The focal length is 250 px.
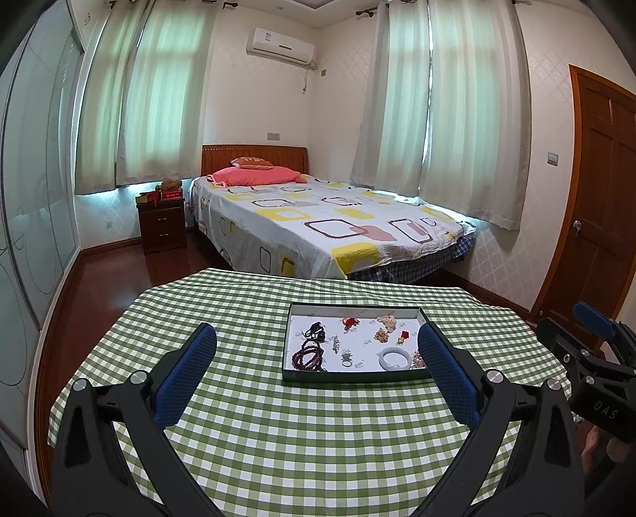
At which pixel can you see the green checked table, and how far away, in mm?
(278, 438), 286 mm

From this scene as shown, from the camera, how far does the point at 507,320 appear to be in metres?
0.582

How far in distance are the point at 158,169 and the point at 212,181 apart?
1.965 ft

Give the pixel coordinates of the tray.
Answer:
(421, 318)

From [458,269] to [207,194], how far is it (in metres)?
2.128

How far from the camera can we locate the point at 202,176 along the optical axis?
221.8 cm

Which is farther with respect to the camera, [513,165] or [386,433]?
[513,165]

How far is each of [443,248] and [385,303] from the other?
88.1 centimetres

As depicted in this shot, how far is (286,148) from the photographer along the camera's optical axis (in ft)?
9.224

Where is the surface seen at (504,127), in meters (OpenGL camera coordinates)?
(1.326, 0.924, -1.179)

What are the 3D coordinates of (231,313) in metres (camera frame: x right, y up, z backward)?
(-0.210, -0.137, -0.554)

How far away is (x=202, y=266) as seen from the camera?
1788 millimetres

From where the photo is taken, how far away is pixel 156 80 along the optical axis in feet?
4.856

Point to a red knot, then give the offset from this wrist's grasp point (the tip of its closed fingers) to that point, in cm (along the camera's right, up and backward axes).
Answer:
(351, 323), offset (7.7, -12.2, -42.7)

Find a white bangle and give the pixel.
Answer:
[394, 359]

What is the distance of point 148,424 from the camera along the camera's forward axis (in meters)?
0.045

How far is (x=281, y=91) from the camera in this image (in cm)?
249.6

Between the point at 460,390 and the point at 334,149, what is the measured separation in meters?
2.926

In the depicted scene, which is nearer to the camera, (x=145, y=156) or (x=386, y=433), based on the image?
(x=386, y=433)

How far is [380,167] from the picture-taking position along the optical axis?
82.34 inches

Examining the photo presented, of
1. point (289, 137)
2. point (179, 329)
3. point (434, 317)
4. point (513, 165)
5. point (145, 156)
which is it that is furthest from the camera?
point (289, 137)
